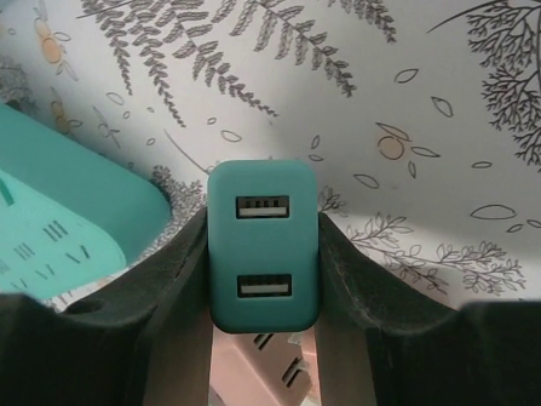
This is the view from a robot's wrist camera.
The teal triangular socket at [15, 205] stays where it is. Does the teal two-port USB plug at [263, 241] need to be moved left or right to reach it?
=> left
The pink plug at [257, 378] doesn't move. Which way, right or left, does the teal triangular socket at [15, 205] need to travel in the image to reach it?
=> right
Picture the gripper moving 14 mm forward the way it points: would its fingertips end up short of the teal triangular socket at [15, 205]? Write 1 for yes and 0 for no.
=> 1
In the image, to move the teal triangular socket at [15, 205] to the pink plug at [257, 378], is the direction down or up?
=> down
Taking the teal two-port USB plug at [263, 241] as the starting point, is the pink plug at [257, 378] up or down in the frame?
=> down
